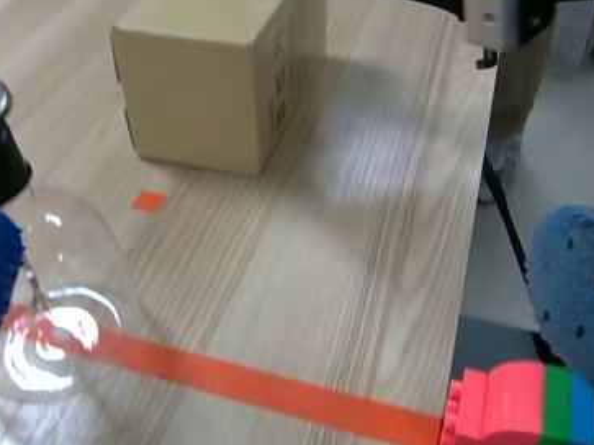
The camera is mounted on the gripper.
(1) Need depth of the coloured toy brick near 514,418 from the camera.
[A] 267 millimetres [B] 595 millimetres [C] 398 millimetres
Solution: A
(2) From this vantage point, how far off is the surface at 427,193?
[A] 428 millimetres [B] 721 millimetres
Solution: A
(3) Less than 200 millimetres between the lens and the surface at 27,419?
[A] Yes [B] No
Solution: B
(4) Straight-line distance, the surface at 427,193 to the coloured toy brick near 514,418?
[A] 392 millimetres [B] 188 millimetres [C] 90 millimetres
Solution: B
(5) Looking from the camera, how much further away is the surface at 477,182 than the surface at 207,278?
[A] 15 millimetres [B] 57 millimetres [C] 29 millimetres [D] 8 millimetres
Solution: B
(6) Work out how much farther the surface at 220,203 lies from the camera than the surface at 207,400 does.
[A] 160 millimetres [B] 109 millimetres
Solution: B
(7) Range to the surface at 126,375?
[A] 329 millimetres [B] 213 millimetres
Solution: A
